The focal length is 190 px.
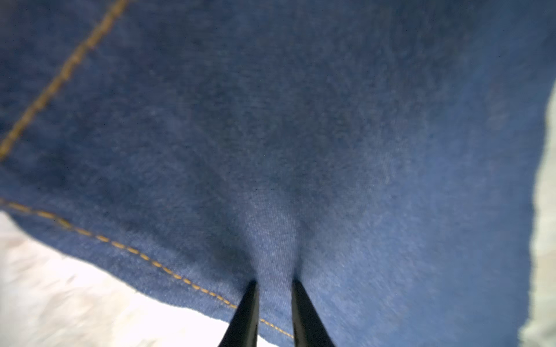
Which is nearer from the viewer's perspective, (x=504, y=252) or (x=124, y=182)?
(x=124, y=182)

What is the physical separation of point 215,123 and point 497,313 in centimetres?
23.8

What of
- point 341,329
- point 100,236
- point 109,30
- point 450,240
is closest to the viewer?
point 109,30

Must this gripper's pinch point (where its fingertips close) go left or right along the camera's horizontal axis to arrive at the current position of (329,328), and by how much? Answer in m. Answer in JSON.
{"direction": "right", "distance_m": 0.036}

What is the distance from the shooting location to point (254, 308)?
0.080 meters

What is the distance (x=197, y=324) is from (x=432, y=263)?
133 mm

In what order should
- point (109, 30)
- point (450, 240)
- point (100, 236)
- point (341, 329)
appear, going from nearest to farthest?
point (109, 30)
point (100, 236)
point (450, 240)
point (341, 329)

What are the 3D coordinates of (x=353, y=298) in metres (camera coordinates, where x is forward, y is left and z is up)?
(0.122, -0.049, -0.071)

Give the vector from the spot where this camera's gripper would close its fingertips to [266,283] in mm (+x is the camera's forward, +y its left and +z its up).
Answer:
(3, 4, 0)

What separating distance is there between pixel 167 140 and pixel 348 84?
6.1cm

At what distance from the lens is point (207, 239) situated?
0.084m

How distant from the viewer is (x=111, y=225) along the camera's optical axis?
0.071 m

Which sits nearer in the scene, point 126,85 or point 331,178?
point 126,85

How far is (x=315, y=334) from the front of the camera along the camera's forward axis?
6.3 cm

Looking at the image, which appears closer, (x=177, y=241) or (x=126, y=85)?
(x=126, y=85)

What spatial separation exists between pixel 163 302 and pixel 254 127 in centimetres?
8.4

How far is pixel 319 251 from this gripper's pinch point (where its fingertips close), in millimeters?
28

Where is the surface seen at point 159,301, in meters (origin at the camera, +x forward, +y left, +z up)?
(0.087, 0.051, -0.052)

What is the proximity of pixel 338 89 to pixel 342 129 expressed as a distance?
0.013 meters

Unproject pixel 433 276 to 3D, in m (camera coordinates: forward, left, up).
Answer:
(0.119, -0.097, -0.057)

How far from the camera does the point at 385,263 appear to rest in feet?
0.362

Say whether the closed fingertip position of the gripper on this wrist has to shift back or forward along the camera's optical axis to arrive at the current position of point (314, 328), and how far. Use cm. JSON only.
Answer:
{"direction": "back", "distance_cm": 3.0}

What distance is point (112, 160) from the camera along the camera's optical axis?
6.2 cm

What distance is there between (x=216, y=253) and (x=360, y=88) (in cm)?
8.4

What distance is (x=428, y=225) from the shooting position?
97mm

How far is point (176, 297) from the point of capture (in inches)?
3.46

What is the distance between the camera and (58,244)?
6.6 cm
